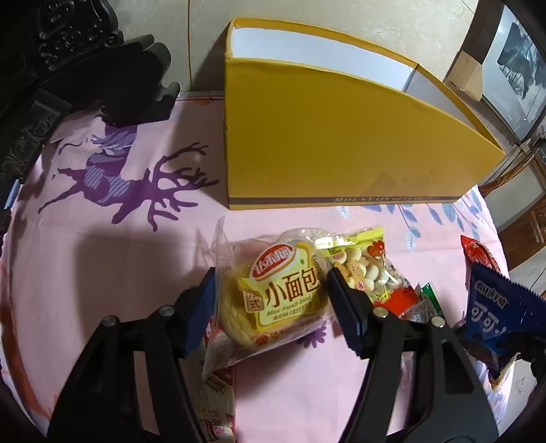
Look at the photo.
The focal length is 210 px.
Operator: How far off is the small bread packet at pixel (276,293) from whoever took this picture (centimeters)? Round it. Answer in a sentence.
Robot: The estimated depth of the small bread packet at pixel (276,293) from the camera is 10 cm.
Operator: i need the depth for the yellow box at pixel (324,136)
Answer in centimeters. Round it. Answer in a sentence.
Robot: In camera coordinates, the yellow box at pixel (324,136) has a depth of 11 cm.
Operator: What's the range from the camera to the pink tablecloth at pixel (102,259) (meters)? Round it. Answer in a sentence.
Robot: Relative to the camera, the pink tablecloth at pixel (102,259) sits at a depth of 0.13 m.
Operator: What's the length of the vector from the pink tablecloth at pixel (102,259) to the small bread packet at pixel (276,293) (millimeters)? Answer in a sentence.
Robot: A string stretched from the pink tablecloth at pixel (102,259) to the small bread packet at pixel (276,293) would measure 144 mm.
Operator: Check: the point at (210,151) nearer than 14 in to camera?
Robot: Yes.
